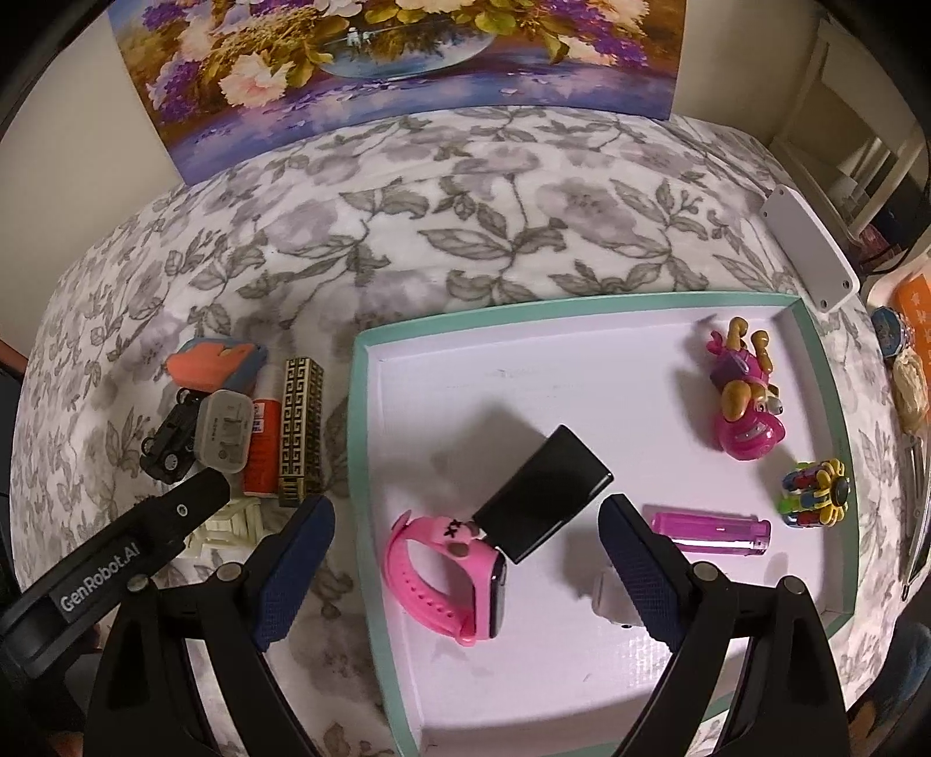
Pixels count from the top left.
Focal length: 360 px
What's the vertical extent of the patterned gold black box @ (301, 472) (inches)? ~0.7 inches
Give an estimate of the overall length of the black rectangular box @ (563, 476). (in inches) ~2.0 inches
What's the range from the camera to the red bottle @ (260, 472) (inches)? ~6.4 inches
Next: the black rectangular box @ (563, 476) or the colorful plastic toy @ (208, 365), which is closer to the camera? The black rectangular box
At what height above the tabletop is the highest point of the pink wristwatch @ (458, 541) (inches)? ~1.7 inches
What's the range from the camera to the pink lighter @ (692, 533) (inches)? ~5.7 inches
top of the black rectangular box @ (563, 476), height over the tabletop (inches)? ~1.7 inches
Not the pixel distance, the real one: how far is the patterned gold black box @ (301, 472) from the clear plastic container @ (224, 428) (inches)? ~1.9 inches
